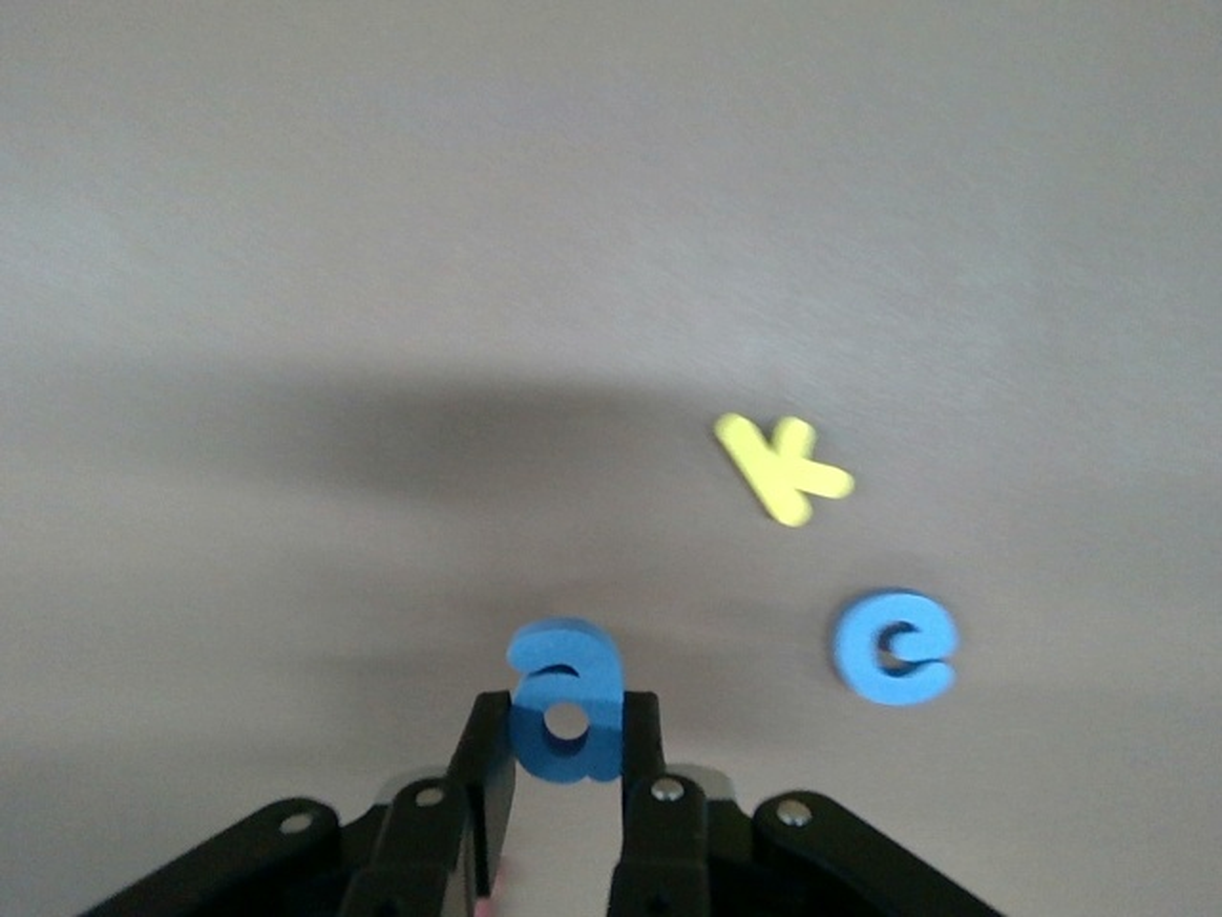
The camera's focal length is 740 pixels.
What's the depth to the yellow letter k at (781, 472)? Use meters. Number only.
0.194
